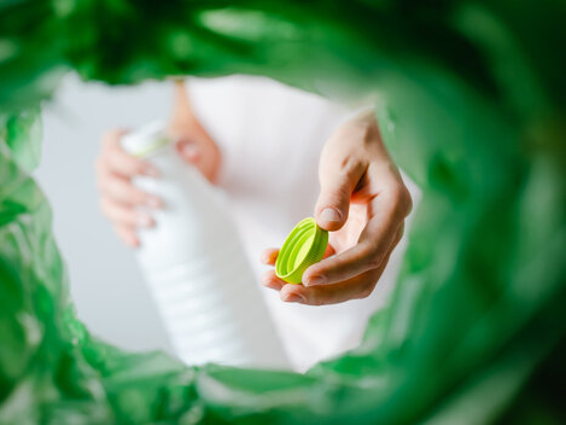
Query: From this vantage point, how far off is the green bottle cap at 301,250?
Result: 26.1 inches
Query: Please tell me how long the green bottle cap at 301,250 is.
Result: 1.5 inches
